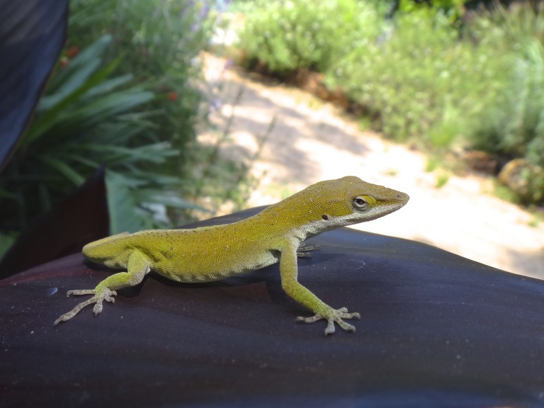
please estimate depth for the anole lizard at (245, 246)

~11.5 centimeters.

